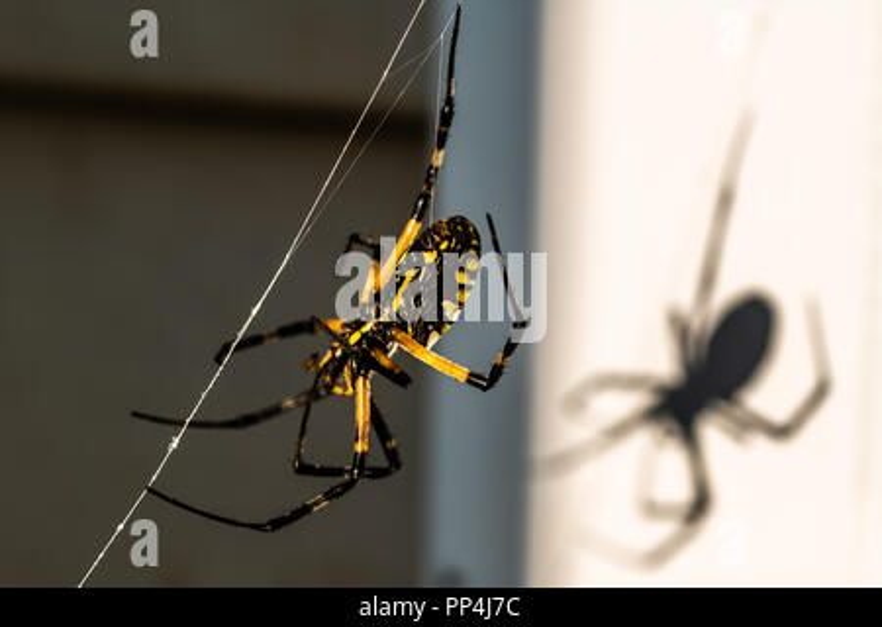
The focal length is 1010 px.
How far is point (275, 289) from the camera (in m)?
0.170
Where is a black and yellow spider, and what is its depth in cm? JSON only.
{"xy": [373, 341], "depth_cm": 12.1}
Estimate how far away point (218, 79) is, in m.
0.155
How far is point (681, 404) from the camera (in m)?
0.154
